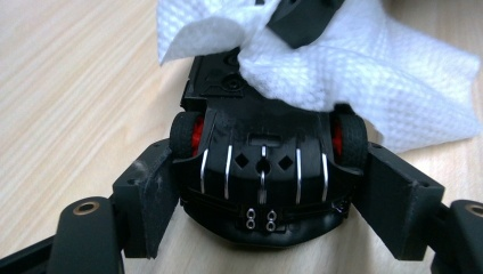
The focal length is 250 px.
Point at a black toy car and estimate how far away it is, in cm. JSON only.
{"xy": [267, 172], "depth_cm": 7.2}
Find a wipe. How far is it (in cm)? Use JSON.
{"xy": [376, 66], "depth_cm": 9.0}
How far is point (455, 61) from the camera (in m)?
0.132
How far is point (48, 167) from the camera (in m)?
0.135
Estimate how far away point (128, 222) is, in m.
0.065
